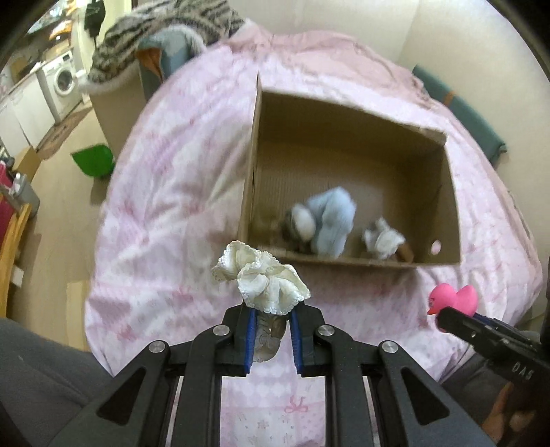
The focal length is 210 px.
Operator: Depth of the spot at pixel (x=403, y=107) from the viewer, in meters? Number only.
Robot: 0.672
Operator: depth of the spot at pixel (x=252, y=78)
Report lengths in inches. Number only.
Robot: 19.4
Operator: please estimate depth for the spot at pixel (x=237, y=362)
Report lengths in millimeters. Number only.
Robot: 67
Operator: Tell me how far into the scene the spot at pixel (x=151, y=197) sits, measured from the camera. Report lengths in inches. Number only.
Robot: 11.2
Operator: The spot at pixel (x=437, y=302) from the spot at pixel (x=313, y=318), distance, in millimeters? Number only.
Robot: 129
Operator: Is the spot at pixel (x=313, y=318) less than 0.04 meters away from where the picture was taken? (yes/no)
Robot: no
